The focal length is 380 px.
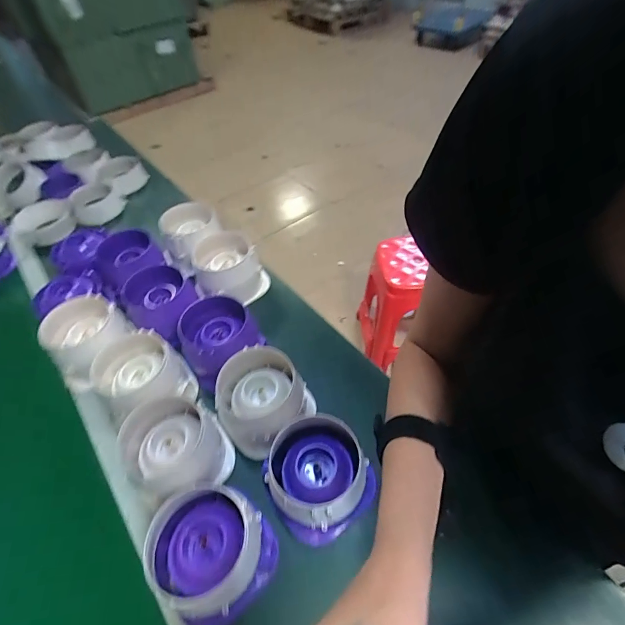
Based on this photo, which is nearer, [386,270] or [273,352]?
[273,352]

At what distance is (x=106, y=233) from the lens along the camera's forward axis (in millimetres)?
910

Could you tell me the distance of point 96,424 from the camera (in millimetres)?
595

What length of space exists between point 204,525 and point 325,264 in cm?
174.3

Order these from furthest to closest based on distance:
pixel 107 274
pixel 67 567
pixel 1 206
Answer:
1. pixel 1 206
2. pixel 107 274
3. pixel 67 567

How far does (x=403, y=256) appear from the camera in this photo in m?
1.31

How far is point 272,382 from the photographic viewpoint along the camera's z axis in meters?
0.59

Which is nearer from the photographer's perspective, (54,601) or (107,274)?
(54,601)

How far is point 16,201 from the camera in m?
1.12

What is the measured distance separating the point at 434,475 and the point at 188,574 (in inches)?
12.64

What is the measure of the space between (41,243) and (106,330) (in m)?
0.55

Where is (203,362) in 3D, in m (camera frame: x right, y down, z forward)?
(-0.191, 0.088, 0.661)

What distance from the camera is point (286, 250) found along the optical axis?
77.24 inches

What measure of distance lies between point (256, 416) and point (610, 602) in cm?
47.3

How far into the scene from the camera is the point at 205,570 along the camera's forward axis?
16.61 inches

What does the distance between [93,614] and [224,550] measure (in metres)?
0.40

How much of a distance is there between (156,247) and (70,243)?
0.714 ft

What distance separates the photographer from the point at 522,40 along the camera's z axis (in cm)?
18.4

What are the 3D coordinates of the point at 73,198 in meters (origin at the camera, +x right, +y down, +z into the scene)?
(-0.642, -0.307, 1.011)

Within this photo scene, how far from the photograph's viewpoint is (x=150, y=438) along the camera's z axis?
526 millimetres

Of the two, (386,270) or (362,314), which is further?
(362,314)

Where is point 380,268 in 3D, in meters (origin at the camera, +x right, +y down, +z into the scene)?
(0.236, -0.152, 1.312)

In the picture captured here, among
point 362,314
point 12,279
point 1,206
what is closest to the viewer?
point 12,279
